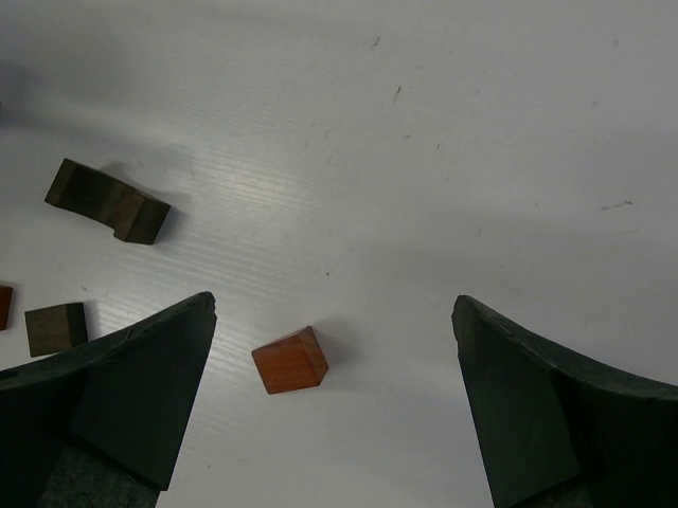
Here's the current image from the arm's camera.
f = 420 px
Input: With image x growing to the right, if the target is the lone reddish-brown cube at x=288, y=361 and the gripper is at the dark arch-shaped block at x=107, y=202, is the error (target x minus gripper x) positive or negative?
Output: positive
Input: With only leftward moves allowed in the camera's view, which of the lone reddish-brown cube at x=288, y=361 or the dark arch-shaped block at x=107, y=202 should be moved to close the gap between them?
Output: the lone reddish-brown cube
Input: Pulling the small dark brown cube at x=56, y=329 toward the side edge of the photo it's farthest from: right or left?
Output: right
